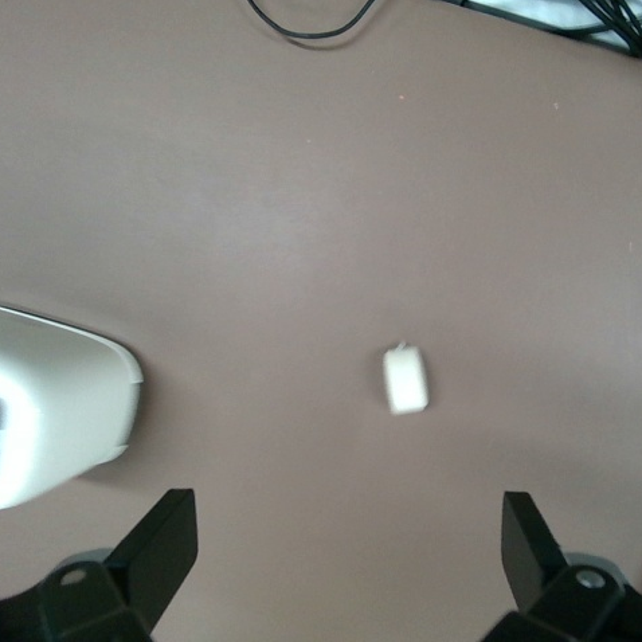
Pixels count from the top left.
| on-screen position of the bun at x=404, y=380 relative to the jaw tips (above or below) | Above. |
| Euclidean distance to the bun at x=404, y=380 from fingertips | 13.8 inches. |
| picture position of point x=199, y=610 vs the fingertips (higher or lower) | Lower. |
